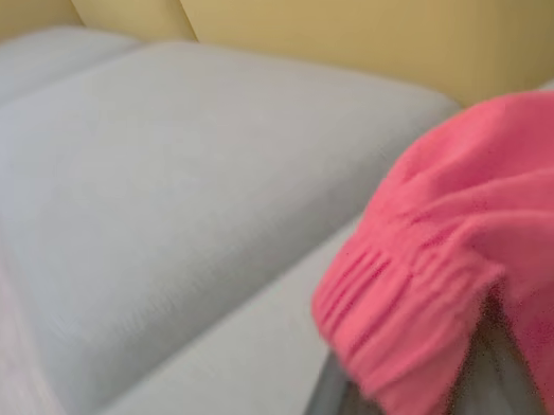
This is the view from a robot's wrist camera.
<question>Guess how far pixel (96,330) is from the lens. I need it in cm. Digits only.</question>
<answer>54.0</answer>
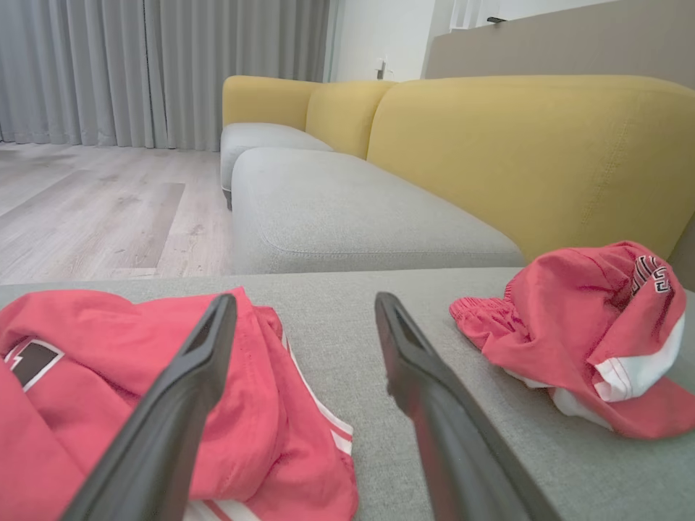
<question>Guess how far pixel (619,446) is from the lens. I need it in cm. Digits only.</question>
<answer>24.5</answer>
